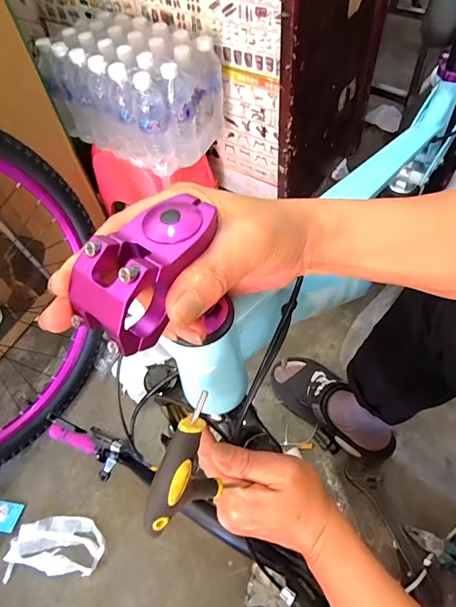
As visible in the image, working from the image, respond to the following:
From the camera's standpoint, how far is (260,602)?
637 millimetres

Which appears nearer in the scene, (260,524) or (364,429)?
(260,524)

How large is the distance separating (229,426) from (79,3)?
114.7cm

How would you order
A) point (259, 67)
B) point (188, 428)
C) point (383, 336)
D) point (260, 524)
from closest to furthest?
point (188, 428)
point (260, 524)
point (383, 336)
point (259, 67)

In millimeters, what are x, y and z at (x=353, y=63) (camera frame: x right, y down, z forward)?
(315, -601, 993)

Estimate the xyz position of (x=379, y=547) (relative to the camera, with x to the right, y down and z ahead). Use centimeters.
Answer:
(26.5, 42.9, 69.6)

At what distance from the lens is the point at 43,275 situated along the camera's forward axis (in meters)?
0.980

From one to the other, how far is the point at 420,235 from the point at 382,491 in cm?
64.2

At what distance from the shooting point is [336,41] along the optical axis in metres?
0.885

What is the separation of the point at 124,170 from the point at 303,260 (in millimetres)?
819

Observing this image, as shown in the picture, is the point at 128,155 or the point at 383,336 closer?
the point at 383,336

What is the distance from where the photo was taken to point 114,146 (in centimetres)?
92.4

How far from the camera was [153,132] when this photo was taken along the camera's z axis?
810 millimetres

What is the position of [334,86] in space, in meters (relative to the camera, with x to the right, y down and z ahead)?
(0.261, -0.534, 0.976)

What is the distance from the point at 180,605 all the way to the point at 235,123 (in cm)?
102.0

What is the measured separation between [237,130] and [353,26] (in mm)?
341

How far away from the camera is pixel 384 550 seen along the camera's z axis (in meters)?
0.690

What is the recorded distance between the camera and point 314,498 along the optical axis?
32.0 cm

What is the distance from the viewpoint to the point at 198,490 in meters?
0.281

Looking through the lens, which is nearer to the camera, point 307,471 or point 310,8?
point 307,471

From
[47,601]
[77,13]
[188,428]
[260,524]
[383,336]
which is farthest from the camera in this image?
[77,13]

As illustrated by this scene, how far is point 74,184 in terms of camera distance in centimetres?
96.5

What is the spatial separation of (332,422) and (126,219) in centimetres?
65.5
